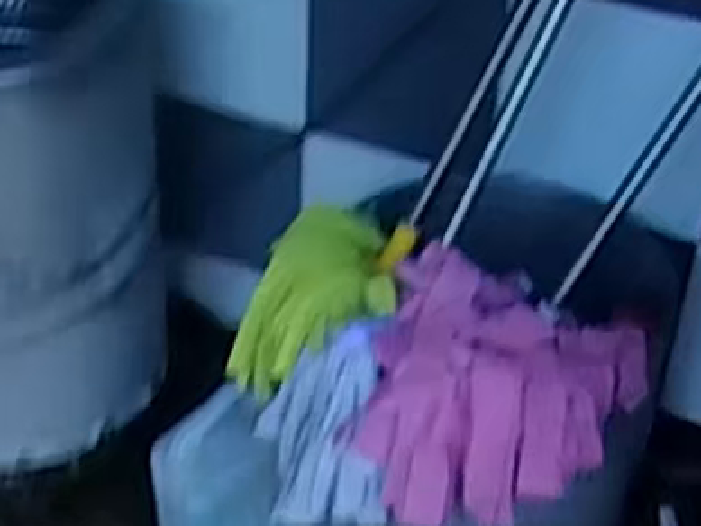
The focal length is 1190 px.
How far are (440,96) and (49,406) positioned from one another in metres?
0.731

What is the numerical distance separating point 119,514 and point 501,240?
2.555 ft

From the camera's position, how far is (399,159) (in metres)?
1.809

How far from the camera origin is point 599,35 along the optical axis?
140.2 centimetres

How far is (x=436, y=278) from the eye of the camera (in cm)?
134.4

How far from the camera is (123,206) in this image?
170.1 cm

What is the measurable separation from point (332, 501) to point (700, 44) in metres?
0.705

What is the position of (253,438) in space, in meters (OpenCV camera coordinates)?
(-0.131, 0.234, 1.572)

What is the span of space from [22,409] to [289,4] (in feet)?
2.342

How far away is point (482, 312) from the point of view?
4.480ft

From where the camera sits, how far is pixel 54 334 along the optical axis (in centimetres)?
169.0

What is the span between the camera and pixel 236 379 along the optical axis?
5.116 feet

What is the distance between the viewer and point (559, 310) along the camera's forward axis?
4.690 ft

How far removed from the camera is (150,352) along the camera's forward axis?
76.08 inches

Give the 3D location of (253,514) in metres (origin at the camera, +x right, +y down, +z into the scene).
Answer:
(-0.138, 0.353, 1.655)

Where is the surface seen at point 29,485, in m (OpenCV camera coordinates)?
(-0.491, 0.340, 1.782)
